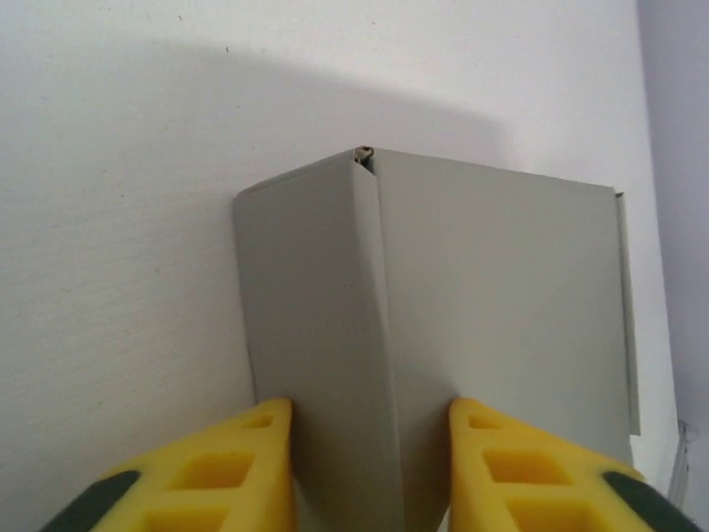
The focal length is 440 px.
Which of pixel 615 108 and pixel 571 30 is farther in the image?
pixel 615 108

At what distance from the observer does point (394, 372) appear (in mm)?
74

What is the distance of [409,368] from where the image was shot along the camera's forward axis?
0.077 metres

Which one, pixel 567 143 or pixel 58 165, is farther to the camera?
pixel 567 143

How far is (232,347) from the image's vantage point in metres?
0.094

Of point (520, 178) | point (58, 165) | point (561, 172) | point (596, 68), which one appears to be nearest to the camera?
point (58, 165)

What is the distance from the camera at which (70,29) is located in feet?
0.243

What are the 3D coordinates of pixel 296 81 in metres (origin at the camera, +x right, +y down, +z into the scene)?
(-0.014, -0.047, 0.110)

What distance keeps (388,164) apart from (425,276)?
22 mm

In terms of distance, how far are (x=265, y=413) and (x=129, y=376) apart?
1.01 inches

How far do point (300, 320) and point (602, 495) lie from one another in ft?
0.178

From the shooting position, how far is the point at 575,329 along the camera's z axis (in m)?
0.132

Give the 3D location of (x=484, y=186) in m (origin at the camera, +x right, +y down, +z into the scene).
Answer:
(0.031, -0.019, 0.102)

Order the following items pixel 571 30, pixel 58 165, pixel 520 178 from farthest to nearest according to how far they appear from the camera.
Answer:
pixel 571 30, pixel 520 178, pixel 58 165

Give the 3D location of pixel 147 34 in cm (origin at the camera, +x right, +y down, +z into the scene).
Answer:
(-3.9, -4.5, 8.3)

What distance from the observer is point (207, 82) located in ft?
0.303

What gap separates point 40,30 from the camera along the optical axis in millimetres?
71

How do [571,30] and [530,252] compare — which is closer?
[530,252]

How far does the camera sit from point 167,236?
0.085 metres

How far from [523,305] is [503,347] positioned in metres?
0.015

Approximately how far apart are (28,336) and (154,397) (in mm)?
24

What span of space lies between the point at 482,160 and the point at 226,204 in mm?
124

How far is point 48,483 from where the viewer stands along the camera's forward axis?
2.72 inches
